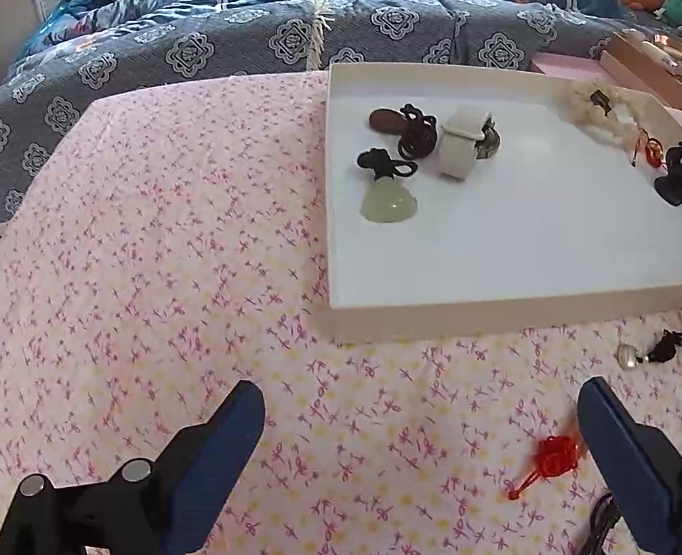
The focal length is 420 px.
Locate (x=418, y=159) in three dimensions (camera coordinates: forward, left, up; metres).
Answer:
(0.283, -0.053, 0.083)

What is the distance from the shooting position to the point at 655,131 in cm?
31.4

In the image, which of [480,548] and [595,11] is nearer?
[480,548]

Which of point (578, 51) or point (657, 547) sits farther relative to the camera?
point (578, 51)

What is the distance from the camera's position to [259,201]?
10.38 inches

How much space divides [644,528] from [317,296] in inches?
7.17

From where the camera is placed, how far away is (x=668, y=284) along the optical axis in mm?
172

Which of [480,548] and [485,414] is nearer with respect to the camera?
[480,548]

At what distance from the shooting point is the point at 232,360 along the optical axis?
196 mm

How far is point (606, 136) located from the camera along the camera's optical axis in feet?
1.016

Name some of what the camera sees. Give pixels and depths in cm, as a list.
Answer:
- white watch [467,141]: 24.1 cm
- pale green pendant [390,198]: 24.7 cm
- red knot charm [548,461]: 15.0 cm
- black knot [656,351]: 18.1 cm

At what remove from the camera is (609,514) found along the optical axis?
133mm

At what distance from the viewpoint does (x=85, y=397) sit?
0.185 m

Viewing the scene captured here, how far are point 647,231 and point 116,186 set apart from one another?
0.394 meters

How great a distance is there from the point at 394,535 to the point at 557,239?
0.197m

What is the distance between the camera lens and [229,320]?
0.690ft

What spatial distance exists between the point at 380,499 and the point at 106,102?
44.8 cm

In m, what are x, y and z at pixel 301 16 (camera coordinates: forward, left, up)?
(0.591, 0.083, 0.422)
